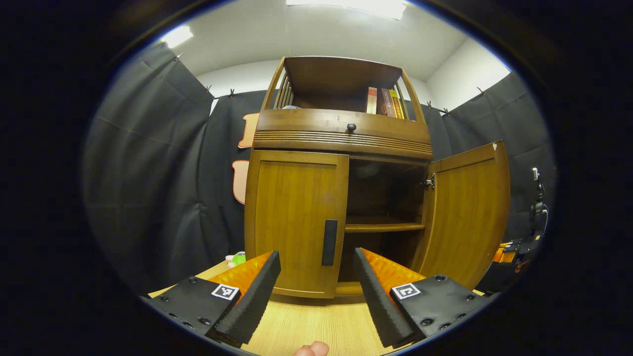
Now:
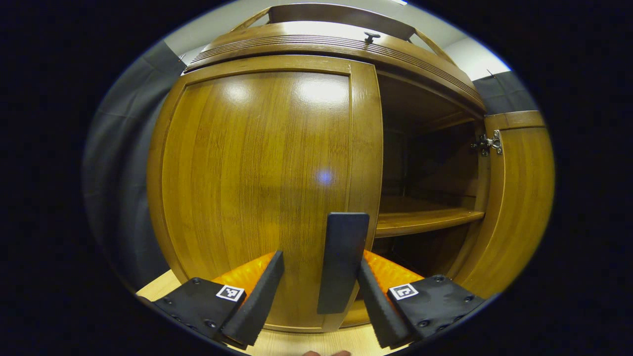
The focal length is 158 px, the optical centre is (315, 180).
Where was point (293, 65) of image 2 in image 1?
[313, 161]
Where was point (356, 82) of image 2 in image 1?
[338, 169]
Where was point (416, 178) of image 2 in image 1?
[394, 203]
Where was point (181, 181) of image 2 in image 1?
[266, 207]
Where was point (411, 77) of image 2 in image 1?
[370, 156]
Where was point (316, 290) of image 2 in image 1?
[320, 255]
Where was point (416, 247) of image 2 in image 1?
[393, 251]
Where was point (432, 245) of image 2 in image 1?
[401, 249]
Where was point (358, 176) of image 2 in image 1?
[337, 208]
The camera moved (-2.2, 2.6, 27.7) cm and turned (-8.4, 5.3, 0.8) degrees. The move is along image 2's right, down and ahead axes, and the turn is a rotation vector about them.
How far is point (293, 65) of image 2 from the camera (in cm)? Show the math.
Match in image 1: (313, 161)
Lens distortion: too large to triangulate
Depth by eye ≈ 13.0 cm
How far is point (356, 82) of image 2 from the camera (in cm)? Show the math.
Match in image 1: (338, 169)
Lens distortion: too large to triangulate
Depth by eye ≈ 13.8 cm
